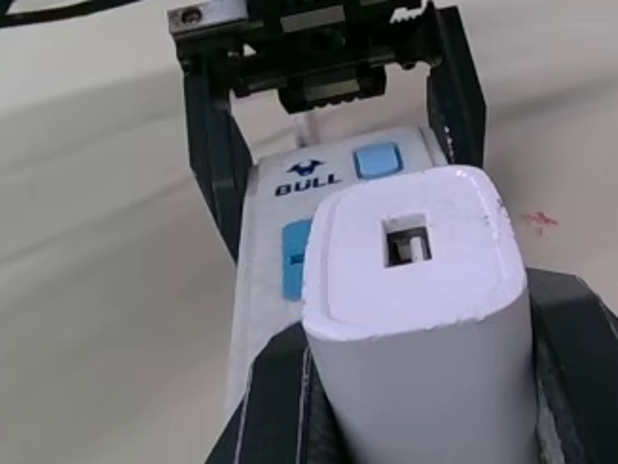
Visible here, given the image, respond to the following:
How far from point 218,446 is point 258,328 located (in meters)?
0.083

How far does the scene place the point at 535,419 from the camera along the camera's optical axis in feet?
0.241

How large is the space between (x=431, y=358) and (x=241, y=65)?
174mm

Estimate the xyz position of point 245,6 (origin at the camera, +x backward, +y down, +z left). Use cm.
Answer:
(-21.7, -6.3, 1.8)

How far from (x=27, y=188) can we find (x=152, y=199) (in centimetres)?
7.3

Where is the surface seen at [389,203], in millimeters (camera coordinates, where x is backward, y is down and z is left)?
(-87, -3, -9)

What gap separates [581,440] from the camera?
0.059m

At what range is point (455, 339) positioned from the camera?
0.067 meters

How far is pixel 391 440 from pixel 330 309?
0.046 feet

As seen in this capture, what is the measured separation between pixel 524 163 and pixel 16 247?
0.617 ft

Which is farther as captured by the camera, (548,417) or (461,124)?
(461,124)

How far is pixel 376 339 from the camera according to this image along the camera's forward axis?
67mm

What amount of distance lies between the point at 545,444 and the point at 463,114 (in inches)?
5.89

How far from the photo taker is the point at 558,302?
78mm

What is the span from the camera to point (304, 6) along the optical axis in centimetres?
21.1

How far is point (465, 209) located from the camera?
8.2cm

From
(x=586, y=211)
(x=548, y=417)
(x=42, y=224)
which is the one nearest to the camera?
(x=548, y=417)

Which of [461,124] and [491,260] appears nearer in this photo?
[491,260]

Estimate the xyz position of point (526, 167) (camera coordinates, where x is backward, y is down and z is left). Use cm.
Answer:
(-23.9, -2.1, -7.0)

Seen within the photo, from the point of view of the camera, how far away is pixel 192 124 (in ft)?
0.704

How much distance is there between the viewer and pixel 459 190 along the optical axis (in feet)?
0.284

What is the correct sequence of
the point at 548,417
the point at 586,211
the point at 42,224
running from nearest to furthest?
1. the point at 548,417
2. the point at 586,211
3. the point at 42,224

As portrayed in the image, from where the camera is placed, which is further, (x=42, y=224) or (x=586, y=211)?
(x=42, y=224)
